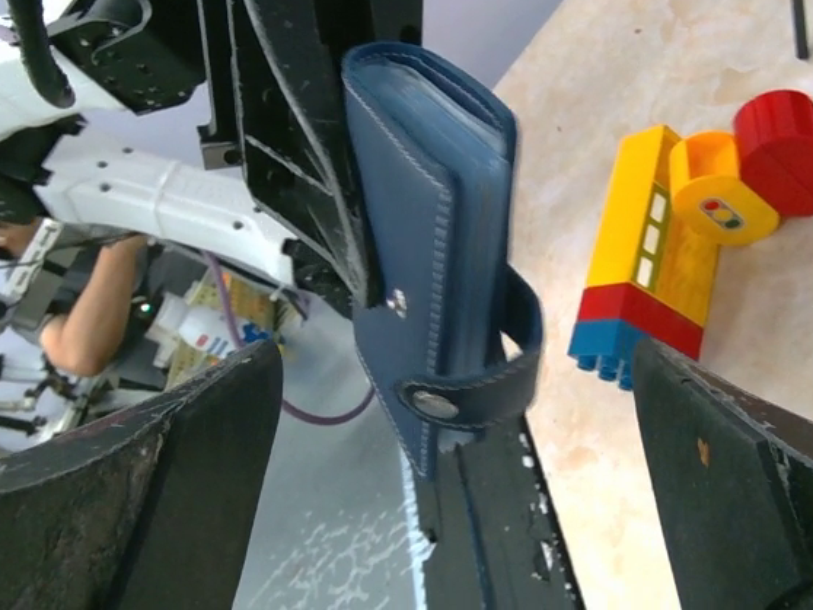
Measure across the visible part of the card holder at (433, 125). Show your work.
Physical span ≈ 10.7 cm
Edges: (410, 45), (462, 431)
Apparent span = √((462 − 410)² + (431 − 45)²) = 389 px
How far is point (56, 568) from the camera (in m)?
0.066
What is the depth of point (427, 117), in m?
0.144
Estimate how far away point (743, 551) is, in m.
0.090
